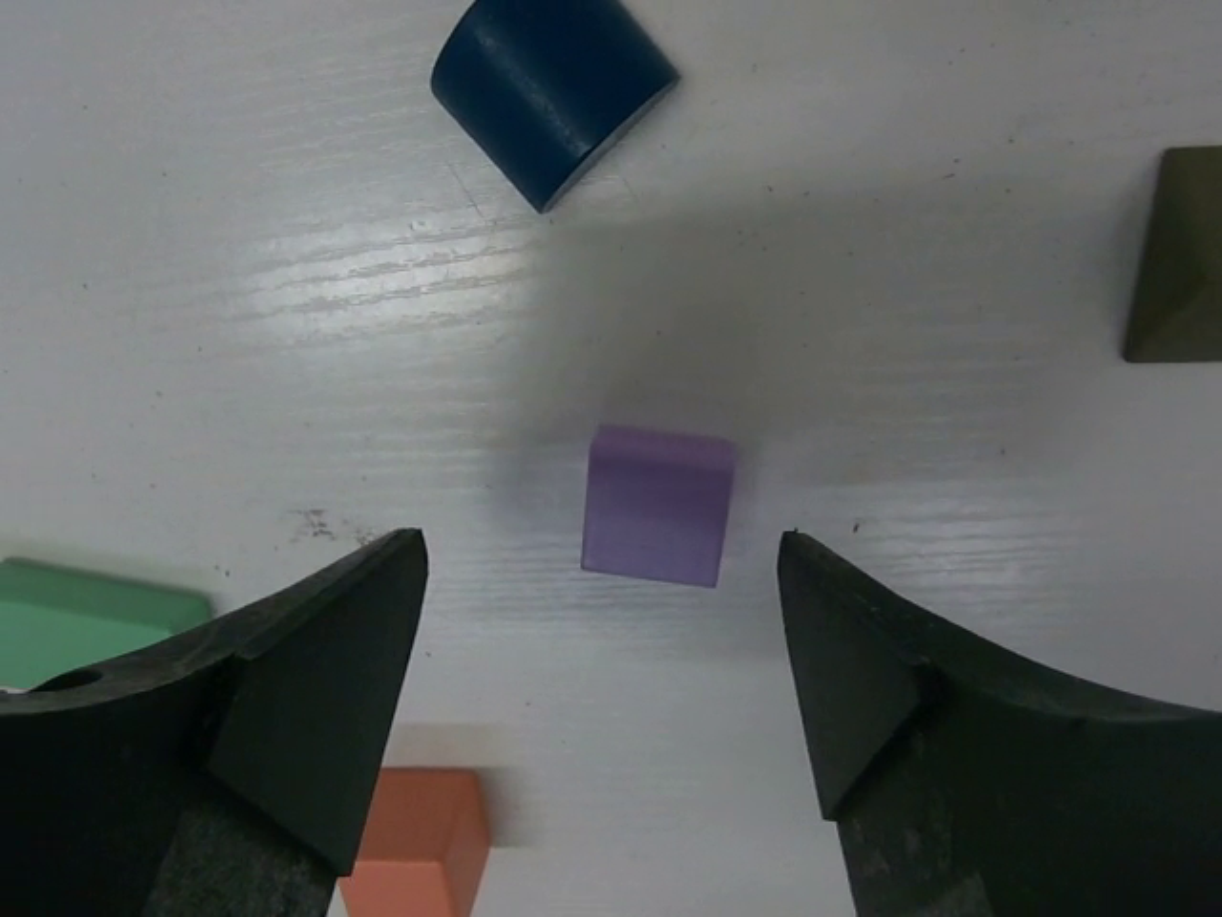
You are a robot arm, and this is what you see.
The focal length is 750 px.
Input: The purple cube — how wide is it in reality? Tell me briefly.
Output: Around 0.029 m, I'd say.
Input: Which is more close to camera, the dark blue block at (550, 81) or the orange block at (411, 841)? Tell me briefly.
Output: The closer one is the dark blue block.
Input: Give the depth of the olive block at (1177, 258) relative to the camera. Tell me briefly.
Output: Somewhere near 0.132 m.
Input: Along the viewing direction, how far away is the green block at (86, 616)? Tell me briefly.
Output: The green block at (86, 616) sits about 0.182 m away.
